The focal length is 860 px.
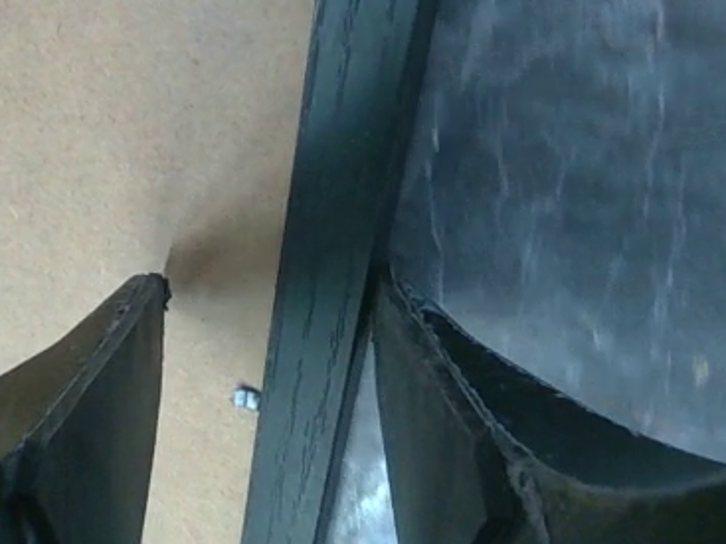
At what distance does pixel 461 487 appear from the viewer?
0.257 ft

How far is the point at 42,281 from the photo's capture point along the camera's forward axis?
0.17m

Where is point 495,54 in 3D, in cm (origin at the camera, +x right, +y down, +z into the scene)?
(2.0, -3.3, 12.8)

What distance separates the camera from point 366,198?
14.2 centimetres

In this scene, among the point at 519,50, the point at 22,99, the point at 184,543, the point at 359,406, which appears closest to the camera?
the point at 519,50

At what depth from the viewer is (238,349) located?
0.547ft

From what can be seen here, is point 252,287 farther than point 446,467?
Yes

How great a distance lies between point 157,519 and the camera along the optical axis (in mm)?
200

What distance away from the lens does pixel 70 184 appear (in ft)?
0.52

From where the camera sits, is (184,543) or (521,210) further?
(184,543)

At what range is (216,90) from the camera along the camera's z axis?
140 mm

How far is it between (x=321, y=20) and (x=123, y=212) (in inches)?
2.20

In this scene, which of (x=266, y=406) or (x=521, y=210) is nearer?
(x=521, y=210)

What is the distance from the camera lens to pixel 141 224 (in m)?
0.16

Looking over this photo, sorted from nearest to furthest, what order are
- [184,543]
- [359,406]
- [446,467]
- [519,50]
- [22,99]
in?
[446,467]
[519,50]
[22,99]
[359,406]
[184,543]

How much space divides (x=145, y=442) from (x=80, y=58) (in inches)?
2.67

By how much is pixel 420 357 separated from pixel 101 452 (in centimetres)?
3.8

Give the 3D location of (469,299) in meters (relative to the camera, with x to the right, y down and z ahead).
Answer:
(0.018, 0.005, 0.151)

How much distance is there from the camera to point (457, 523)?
8.0cm

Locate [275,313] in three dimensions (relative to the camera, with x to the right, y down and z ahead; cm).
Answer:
(-1.6, 0.8, 15.9)

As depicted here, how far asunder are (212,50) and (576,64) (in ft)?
0.19

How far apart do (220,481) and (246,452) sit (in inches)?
0.49

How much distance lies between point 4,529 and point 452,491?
4.0 centimetres
